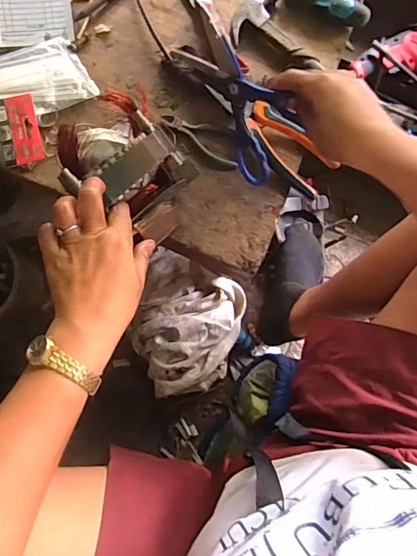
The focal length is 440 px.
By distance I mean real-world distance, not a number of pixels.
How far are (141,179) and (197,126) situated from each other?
0.146 metres

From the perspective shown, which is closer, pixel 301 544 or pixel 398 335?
pixel 301 544

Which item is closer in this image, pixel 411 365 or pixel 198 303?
pixel 411 365

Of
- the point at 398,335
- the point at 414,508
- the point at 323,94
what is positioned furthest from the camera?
the point at 398,335

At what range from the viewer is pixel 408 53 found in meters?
0.803

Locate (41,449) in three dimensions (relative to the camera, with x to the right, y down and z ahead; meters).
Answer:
(-0.121, 0.121, 0.319)

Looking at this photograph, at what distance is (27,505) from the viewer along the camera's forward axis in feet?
1.016

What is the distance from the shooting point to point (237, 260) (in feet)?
1.737

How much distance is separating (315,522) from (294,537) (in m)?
0.017

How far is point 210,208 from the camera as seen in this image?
0.533m

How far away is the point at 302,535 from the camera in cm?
31.1

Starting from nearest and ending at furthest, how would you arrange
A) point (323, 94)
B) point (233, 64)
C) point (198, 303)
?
point (323, 94)
point (233, 64)
point (198, 303)

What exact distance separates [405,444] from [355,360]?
0.095 m

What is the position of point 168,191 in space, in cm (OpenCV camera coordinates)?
(-4.3, -9.3, 45.4)

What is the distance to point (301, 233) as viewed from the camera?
32.54 inches

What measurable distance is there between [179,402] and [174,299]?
0.662ft

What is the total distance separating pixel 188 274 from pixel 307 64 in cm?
36.1

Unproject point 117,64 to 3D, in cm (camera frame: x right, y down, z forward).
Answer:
(-12.1, -28.4, 54.7)

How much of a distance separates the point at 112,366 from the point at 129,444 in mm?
139

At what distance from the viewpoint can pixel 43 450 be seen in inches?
12.60

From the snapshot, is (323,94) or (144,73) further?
(144,73)

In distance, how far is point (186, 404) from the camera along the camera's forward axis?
0.820m

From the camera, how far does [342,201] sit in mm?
890
